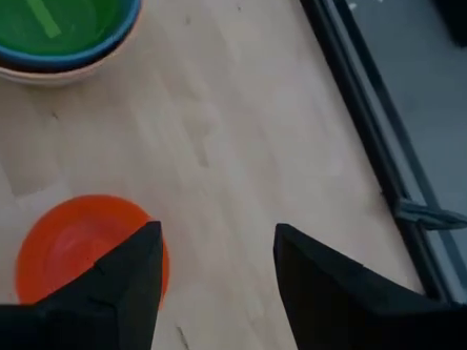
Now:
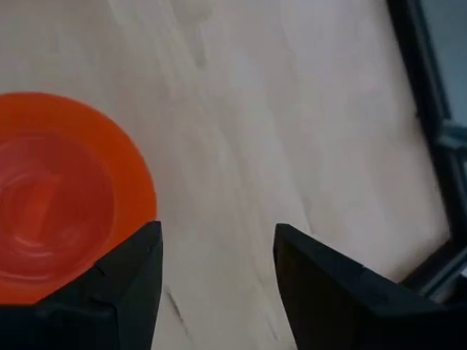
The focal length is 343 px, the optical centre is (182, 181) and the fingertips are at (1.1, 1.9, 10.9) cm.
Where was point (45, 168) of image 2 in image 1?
[97, 237]
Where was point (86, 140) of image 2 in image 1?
[124, 220]
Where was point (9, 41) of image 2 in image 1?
[79, 157]
